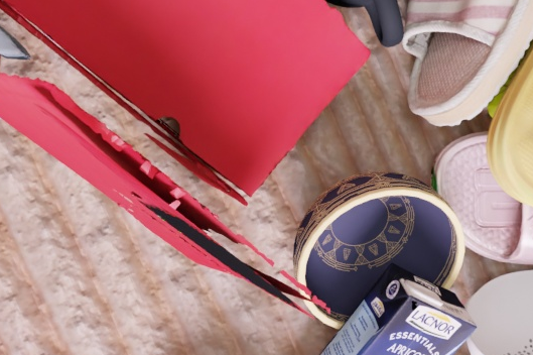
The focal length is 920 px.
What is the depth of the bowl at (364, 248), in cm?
61.7
